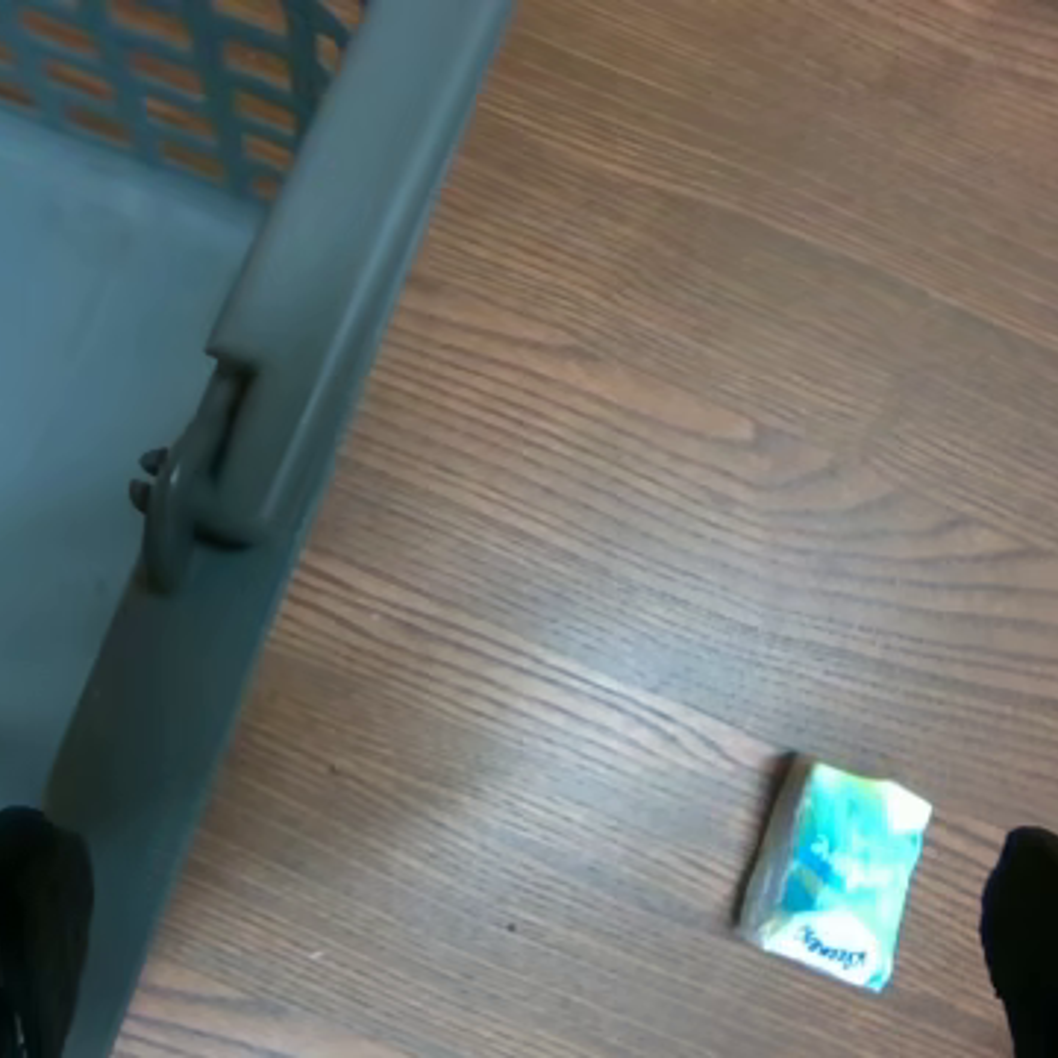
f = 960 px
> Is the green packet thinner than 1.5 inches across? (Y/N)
N
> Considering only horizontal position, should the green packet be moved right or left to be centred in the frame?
left
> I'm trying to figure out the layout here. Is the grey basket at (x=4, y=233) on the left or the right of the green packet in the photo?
left
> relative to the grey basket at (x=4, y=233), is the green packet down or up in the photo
down
